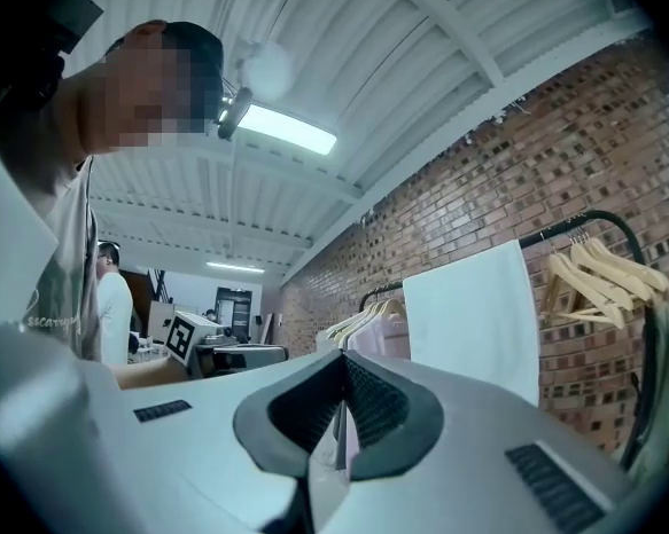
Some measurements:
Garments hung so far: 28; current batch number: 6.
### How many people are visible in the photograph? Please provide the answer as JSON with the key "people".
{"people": 2}

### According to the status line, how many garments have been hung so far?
28 garments

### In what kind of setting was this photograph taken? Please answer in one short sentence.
It was taken indoors, in a room with a brick wall and a corrugated ceiling.

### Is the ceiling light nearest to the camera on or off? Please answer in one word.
On

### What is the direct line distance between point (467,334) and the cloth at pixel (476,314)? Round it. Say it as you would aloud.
six centimetres

